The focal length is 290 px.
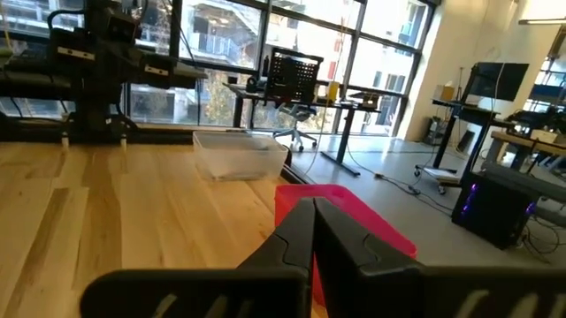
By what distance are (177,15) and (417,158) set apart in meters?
4.179

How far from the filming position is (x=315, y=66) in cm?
261.6

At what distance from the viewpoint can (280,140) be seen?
4.053 meters

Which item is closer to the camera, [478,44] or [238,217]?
[238,217]

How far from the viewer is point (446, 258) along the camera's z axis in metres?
2.024

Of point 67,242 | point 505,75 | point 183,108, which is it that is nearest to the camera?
point 67,242

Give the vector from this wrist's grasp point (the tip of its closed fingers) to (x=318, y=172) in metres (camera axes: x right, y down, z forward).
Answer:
(0.325, 0.132, 3.099)

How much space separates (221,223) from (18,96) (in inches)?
32.87

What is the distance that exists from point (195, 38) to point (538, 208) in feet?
12.269

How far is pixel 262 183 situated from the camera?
600 mm

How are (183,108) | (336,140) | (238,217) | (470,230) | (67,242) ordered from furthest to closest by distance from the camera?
(336,140)
(183,108)
(470,230)
(238,217)
(67,242)

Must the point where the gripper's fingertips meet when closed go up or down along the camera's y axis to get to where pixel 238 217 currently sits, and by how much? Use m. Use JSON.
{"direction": "down", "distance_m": 0.075}

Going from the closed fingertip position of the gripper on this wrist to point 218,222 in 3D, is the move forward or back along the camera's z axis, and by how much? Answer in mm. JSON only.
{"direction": "forward", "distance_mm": 328}

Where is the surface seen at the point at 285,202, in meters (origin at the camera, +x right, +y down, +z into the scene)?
(-0.005, 0.062, 0.406)

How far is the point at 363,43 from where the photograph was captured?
4.456 metres

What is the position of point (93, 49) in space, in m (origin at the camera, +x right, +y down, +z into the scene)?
(-0.316, -0.178, 0.458)

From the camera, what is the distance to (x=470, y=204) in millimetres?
2512

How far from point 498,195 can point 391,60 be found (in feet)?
10.374

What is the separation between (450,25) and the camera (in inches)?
185.67

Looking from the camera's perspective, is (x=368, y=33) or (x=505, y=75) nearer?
(x=505, y=75)

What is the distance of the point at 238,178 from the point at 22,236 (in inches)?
13.18

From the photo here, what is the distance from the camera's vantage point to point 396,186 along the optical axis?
10.510 ft

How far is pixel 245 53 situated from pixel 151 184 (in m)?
3.376

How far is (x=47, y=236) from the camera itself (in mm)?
339

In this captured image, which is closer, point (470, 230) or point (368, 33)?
point (470, 230)

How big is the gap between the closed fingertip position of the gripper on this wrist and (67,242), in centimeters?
36.4

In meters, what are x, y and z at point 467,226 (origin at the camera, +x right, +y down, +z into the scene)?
(1.586, 0.599, 2.527)
